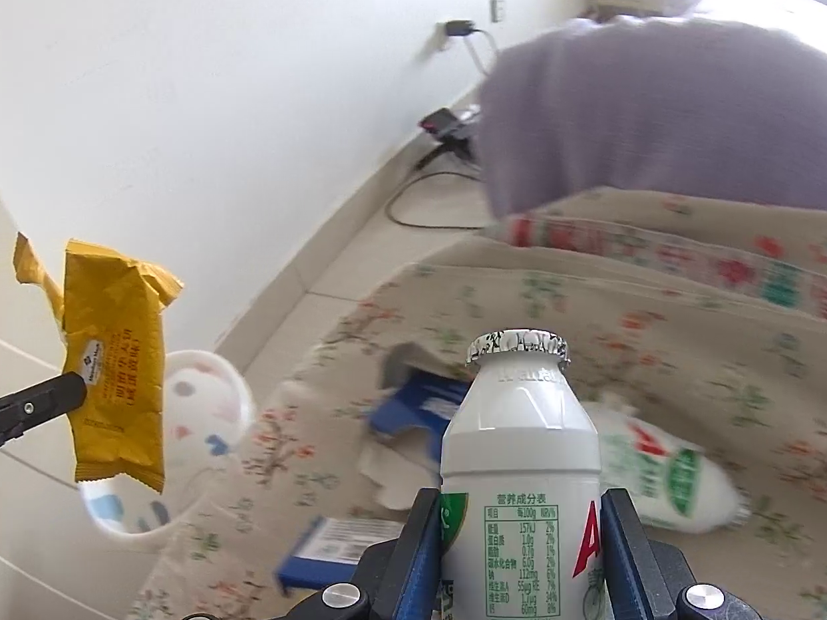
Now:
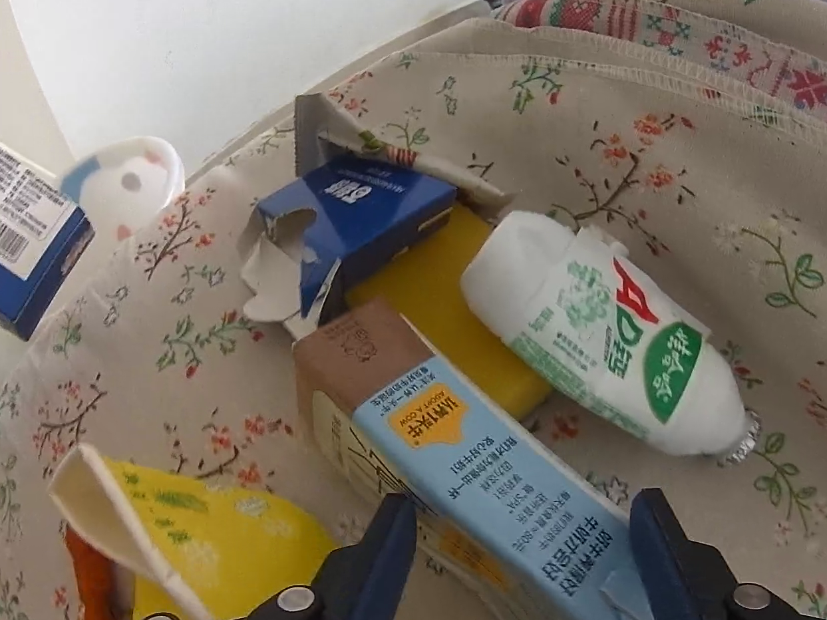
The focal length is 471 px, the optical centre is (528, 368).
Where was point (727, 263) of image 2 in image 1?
[702, 405]
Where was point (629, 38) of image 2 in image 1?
[604, 252]
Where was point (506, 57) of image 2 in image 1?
[511, 271]
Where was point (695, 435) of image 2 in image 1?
[708, 517]
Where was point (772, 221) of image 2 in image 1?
[726, 370]
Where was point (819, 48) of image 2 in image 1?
[736, 239]
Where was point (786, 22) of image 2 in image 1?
[712, 224]
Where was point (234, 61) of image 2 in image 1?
[224, 242]
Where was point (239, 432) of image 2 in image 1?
hidden
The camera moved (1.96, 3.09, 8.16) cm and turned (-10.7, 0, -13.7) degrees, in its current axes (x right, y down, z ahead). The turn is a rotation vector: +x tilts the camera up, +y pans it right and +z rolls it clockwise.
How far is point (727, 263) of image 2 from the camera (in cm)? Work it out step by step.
Same point in image 1: (702, 405)
Lens distortion: too large to triangulate
Depth by eye ≈ 14.0 cm
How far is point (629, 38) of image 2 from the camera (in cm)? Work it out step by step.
Same point in image 1: (604, 252)
Lens distortion: too large to triangulate
Depth by eye ≈ 13.9 cm
